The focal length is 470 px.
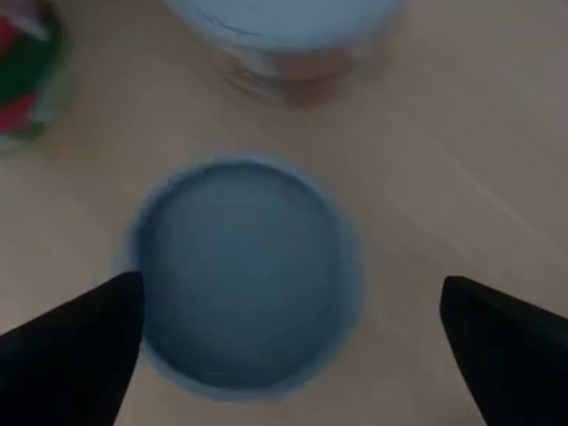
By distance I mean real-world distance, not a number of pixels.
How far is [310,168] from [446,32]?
0.060m

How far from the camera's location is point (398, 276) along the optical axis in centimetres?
14.9

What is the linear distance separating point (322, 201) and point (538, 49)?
0.277 feet

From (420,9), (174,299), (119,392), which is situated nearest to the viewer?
(119,392)

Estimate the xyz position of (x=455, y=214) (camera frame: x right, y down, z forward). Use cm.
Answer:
(5.3, 0.1, 14.7)

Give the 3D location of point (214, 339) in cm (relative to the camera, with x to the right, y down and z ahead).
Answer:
(-1.9, 3.4, 12.5)

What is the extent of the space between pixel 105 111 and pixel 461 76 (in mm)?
116

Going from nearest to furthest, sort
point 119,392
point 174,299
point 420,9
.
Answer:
point 119,392 < point 174,299 < point 420,9

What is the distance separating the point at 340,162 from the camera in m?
0.150

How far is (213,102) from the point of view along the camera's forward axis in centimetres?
15.2

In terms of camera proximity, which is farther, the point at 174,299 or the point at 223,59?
the point at 223,59

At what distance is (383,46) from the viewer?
0.487 ft

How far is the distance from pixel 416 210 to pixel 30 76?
0.408 ft

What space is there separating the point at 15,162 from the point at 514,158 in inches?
6.51

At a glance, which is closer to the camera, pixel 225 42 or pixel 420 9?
pixel 225 42

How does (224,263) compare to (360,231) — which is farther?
(360,231)

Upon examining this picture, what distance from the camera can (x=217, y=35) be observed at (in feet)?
0.318

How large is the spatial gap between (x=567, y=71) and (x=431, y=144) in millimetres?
46

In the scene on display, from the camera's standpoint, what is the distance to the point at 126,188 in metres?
0.155

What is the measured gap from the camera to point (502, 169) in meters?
0.146

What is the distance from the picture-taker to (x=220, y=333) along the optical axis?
12.6cm

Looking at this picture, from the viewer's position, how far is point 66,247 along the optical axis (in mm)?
157

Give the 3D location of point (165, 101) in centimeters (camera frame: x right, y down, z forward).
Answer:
(-4.0, -3.7, 15.3)
